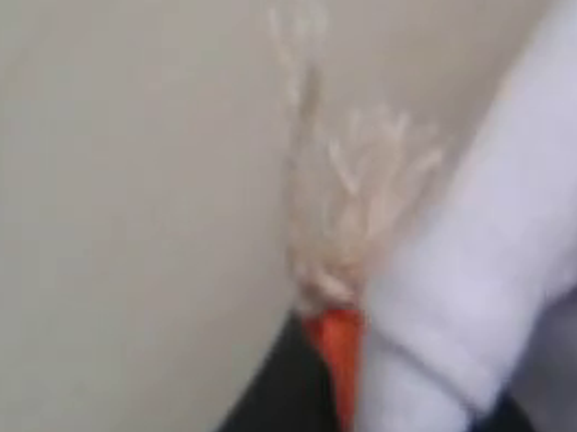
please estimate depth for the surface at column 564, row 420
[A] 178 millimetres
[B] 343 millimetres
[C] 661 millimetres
[A] 178 millimetres
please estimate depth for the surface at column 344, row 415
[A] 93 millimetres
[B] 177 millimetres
[A] 93 millimetres
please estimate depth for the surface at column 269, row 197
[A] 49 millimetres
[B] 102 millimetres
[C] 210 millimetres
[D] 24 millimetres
[C] 210 millimetres
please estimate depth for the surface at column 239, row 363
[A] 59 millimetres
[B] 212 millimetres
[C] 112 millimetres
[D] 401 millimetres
[B] 212 millimetres
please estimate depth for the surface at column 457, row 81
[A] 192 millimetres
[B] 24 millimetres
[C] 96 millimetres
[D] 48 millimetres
[A] 192 millimetres
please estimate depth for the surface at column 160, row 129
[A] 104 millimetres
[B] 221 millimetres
[B] 221 millimetres
